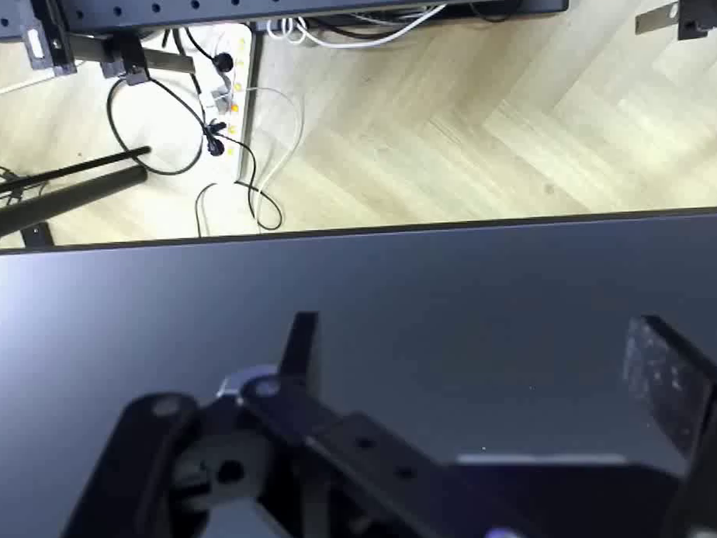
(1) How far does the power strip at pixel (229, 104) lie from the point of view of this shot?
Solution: 128.4 centimetres
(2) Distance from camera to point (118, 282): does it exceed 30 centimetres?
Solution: yes
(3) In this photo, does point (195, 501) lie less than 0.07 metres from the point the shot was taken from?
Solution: no
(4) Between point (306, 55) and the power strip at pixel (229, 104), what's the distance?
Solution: 20.3 centimetres
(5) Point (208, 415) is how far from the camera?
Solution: 11.4 centimetres
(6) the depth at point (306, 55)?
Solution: 125.9 centimetres
